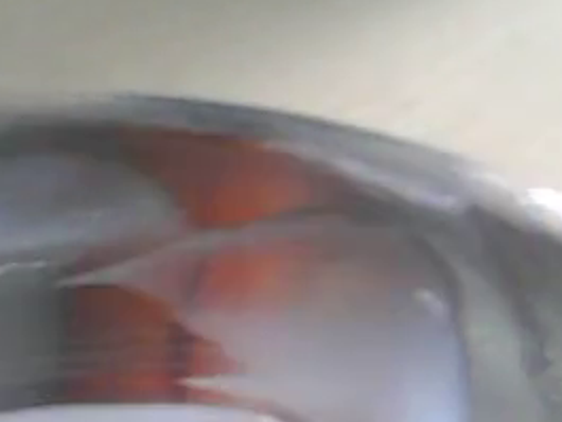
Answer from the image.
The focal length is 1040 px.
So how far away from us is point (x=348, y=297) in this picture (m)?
Roughly 0.116 m
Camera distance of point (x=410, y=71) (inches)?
Roughly 4.7 in
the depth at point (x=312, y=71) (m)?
Roughly 0.118 m
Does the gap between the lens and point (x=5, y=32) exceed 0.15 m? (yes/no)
No
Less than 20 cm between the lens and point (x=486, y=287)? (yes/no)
Yes
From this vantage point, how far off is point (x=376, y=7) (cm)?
Roughly 11.8 cm
